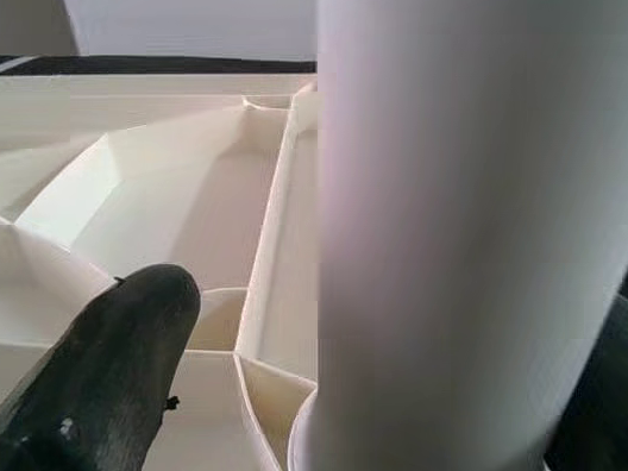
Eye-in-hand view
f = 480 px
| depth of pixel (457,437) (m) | 0.06 |
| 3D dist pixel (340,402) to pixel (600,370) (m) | 0.03 |
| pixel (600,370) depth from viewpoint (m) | 0.06 |
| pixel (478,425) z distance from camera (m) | 0.06 |
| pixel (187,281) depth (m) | 0.09 |
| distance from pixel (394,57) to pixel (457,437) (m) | 0.05 |
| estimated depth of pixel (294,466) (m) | 0.08 |
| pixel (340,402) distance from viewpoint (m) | 0.07 |
